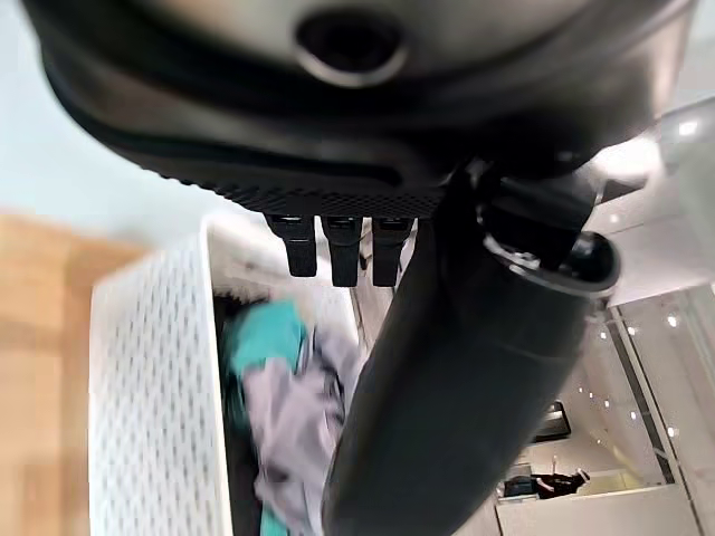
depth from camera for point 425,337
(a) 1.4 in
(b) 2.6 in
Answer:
b
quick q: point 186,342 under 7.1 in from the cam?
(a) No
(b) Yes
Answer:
a
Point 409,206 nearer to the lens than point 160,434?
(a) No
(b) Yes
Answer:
b
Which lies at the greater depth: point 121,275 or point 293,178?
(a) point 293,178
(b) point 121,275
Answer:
b
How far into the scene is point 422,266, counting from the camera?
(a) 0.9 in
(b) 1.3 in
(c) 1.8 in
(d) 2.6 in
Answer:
d
